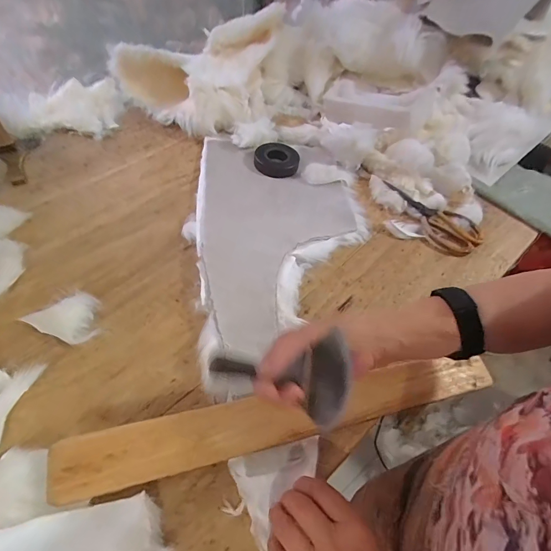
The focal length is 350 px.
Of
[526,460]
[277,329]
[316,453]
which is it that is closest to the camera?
[526,460]

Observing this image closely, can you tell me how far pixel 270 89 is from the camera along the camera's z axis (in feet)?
2.791

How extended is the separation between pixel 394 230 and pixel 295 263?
20.7 centimetres

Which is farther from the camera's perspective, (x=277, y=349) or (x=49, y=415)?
(x=49, y=415)

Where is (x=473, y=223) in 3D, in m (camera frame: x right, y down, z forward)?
(0.364, -0.095, 0.638)

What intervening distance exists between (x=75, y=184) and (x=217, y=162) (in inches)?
10.07

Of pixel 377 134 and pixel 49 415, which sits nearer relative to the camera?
pixel 49 415

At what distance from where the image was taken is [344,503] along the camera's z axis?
11.75 inches

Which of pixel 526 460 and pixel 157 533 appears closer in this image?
pixel 526 460

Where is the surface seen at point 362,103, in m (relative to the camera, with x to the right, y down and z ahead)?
(0.197, -0.391, 0.784)

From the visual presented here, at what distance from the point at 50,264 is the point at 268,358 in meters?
0.370

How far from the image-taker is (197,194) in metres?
0.624

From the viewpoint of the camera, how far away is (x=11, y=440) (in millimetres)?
359

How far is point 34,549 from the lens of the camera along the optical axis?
297mm

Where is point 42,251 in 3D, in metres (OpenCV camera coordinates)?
(-0.342, -0.036, 0.515)

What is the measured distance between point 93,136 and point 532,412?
2.639ft

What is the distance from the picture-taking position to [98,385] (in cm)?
40.5

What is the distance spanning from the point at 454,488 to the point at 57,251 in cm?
56.4

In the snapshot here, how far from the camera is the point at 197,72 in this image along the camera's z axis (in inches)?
30.17

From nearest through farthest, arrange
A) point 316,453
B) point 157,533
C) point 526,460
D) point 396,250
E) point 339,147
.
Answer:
point 526,460 → point 157,533 → point 316,453 → point 396,250 → point 339,147

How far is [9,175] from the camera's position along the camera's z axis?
0.604 metres

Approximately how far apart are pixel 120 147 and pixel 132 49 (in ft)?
0.756

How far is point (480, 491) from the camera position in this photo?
0.852ft
